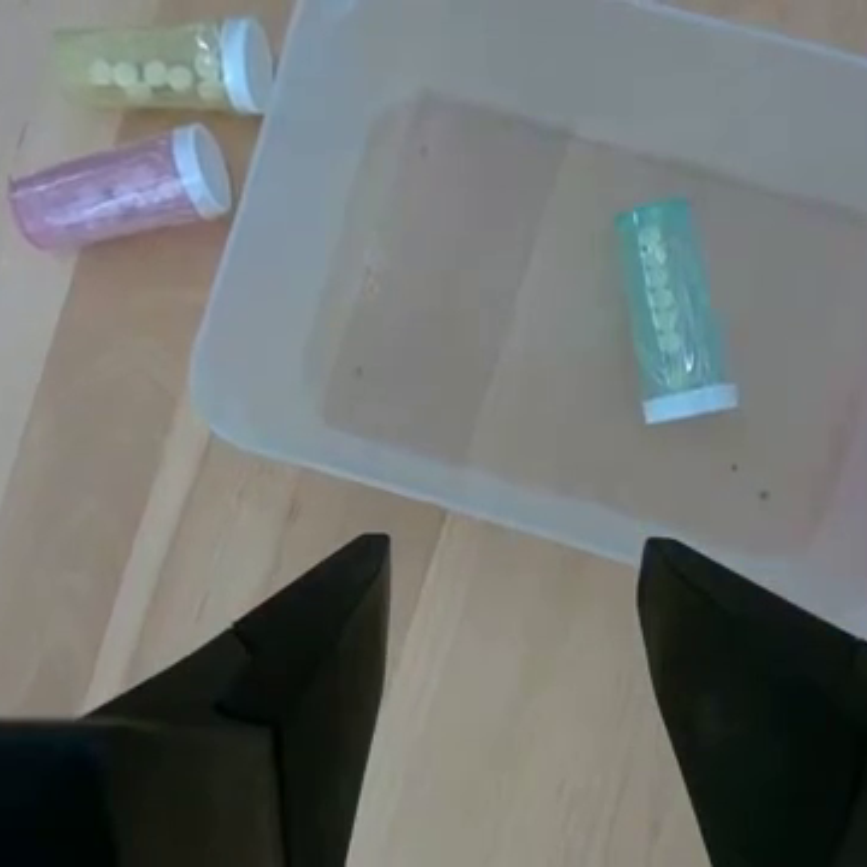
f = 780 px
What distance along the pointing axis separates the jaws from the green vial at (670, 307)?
~12.7 centimetres.

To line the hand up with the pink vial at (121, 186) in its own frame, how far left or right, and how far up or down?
Left by 11.0 centimetres / up by 4.8 centimetres.

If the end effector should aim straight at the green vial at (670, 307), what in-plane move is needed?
Right by 5.3 centimetres / up by 1.5 centimetres.

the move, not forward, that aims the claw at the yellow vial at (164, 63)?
Left by 9.9 centimetres / up by 8.4 centimetres.

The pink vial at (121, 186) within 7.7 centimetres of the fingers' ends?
No.

